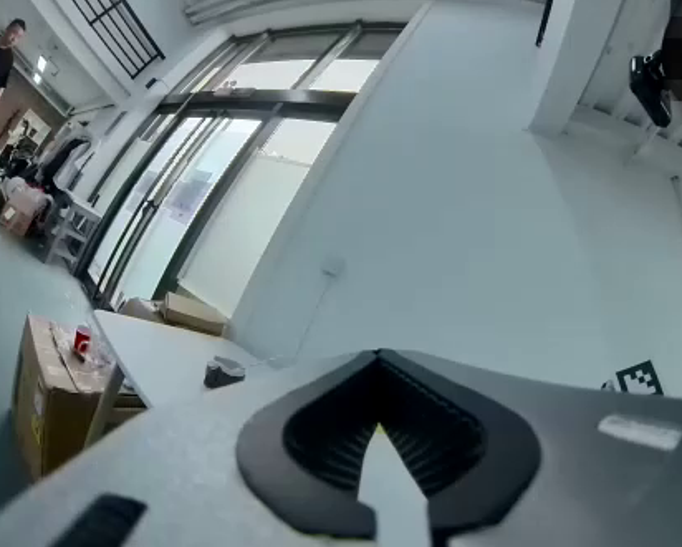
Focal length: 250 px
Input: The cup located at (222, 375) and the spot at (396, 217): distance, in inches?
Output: Approx. 37.1 inches.
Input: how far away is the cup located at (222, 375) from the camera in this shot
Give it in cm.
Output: Approx. 56.9 centimetres.
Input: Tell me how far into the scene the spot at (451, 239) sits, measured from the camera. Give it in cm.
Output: Approx. 104.8 centimetres.
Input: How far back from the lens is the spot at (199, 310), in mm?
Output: Approx. 1116 millimetres.
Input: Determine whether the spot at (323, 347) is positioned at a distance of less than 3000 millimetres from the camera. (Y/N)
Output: Y.
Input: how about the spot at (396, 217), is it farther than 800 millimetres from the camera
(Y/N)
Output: Y.
